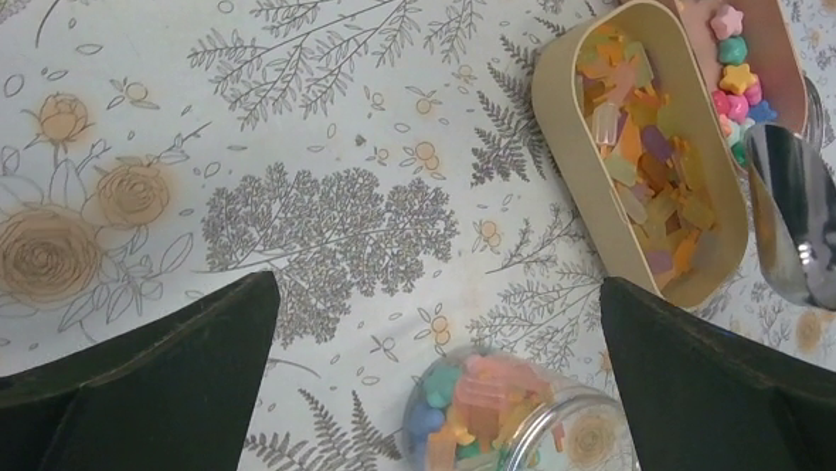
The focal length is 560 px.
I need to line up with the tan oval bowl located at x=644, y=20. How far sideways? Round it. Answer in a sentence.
It's 0.12 metres to the right.
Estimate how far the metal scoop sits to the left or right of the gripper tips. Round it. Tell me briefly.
Approximately 0.20 metres to the right.
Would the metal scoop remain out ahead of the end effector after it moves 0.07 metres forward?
yes
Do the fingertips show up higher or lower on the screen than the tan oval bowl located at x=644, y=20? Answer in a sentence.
The fingertips are lower in the 2D image.
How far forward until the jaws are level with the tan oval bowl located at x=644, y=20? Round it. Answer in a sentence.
The tan oval bowl located at x=644, y=20 is 0.23 metres ahead.
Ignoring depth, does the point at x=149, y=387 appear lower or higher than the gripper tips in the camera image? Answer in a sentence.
The point at x=149, y=387 is lower in the camera image.
